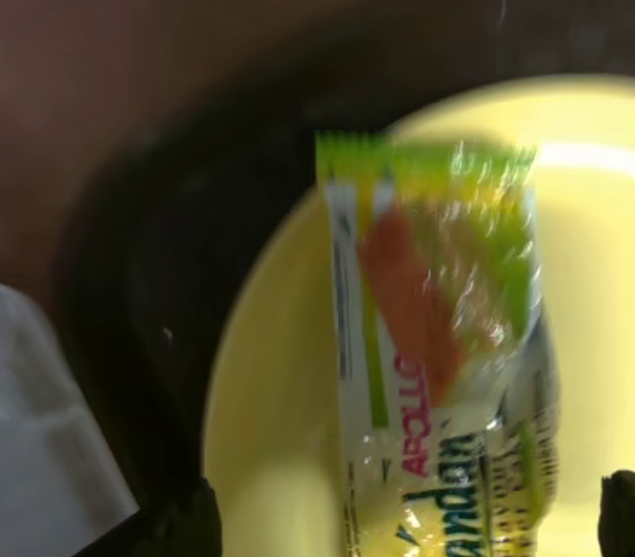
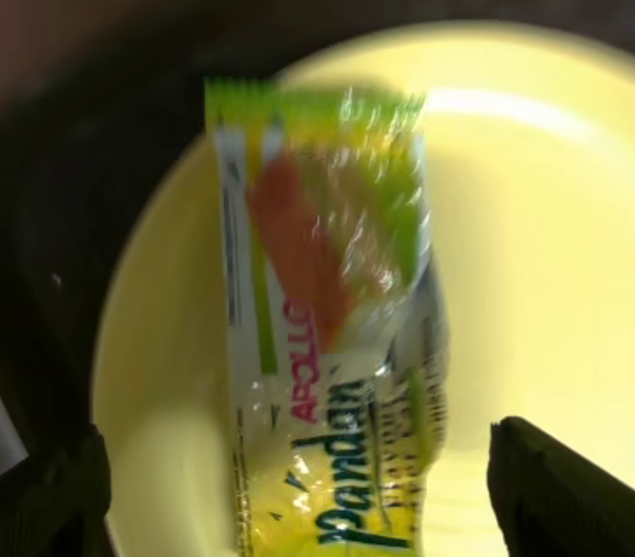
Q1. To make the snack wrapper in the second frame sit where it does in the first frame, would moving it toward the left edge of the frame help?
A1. No

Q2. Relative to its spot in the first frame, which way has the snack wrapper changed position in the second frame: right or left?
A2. Left

